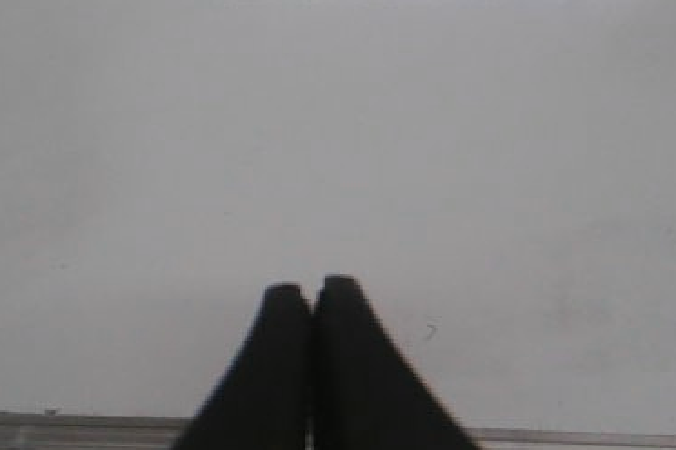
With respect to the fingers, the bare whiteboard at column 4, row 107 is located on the left.
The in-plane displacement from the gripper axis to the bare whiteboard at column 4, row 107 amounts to 95 millimetres left and 26 millimetres down.
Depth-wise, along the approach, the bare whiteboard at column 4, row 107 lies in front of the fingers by 160 millimetres.
